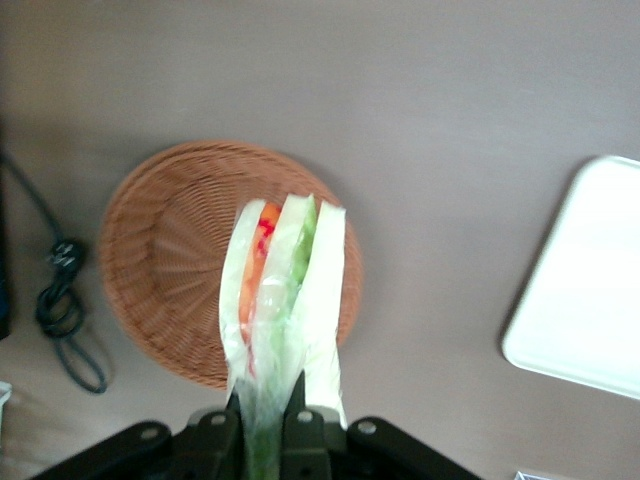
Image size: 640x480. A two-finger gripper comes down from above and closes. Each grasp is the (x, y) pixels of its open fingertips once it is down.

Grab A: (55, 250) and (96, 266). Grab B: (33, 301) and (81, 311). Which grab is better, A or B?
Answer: B

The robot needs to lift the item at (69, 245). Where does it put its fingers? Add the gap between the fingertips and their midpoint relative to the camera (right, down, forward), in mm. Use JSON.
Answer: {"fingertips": [[36, 279], [82, 293]], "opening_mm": 63, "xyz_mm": [-345, 54, 505]}

